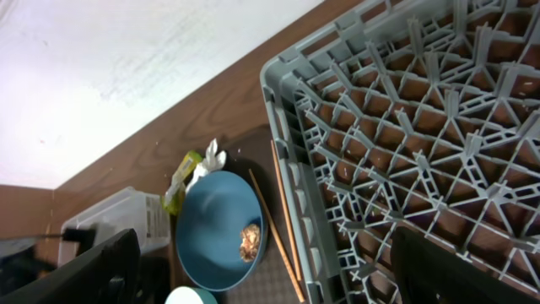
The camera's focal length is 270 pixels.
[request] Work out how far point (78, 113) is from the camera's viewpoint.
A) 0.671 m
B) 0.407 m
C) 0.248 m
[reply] A) 0.671 m
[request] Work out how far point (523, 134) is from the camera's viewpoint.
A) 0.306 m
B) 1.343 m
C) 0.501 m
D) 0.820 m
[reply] A) 0.306 m
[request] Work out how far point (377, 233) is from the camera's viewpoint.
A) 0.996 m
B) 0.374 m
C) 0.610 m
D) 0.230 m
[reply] B) 0.374 m
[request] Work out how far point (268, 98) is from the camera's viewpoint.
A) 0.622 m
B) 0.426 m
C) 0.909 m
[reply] B) 0.426 m
